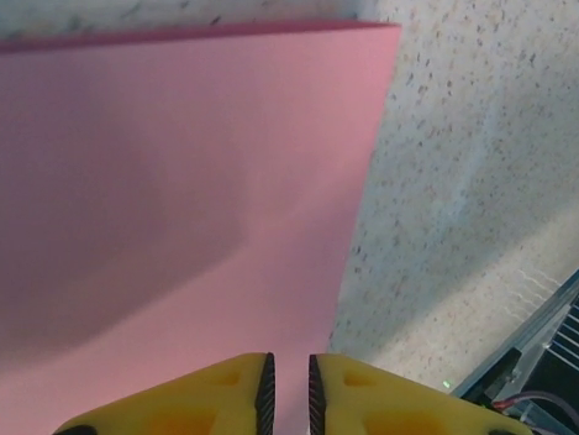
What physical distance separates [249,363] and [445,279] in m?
0.182

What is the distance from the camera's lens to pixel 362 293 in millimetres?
184

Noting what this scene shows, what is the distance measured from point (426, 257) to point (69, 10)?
0.176 metres

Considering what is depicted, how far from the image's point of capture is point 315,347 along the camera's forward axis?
178 millimetres

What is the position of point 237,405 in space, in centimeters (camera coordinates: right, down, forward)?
(-0.7, 2.7, 6.9)

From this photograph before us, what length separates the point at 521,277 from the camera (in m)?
0.362

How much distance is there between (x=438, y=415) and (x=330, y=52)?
7.1 cm

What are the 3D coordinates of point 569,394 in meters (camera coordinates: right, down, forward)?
(0.420, 0.265, 0.728)

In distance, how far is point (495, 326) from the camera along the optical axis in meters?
0.390

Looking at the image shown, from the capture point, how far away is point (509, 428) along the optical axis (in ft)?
0.209

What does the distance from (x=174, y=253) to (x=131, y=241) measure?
1.2 centimetres

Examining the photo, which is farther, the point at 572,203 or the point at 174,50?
the point at 572,203

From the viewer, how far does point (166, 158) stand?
0.086 m

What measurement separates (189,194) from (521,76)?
148 mm

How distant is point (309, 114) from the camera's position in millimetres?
106

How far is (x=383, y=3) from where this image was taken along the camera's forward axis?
110mm

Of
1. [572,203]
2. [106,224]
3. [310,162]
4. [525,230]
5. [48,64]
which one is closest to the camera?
[48,64]

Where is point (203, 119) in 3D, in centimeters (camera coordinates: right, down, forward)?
(-1.6, -1.8, 8.7)

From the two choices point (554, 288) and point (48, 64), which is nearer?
point (48, 64)

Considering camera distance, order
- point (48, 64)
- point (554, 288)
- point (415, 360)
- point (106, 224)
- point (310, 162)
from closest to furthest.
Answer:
point (48, 64)
point (106, 224)
point (310, 162)
point (415, 360)
point (554, 288)

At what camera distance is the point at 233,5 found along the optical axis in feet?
0.277

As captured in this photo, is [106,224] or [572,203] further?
[572,203]

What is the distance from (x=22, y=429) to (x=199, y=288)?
0.046 metres
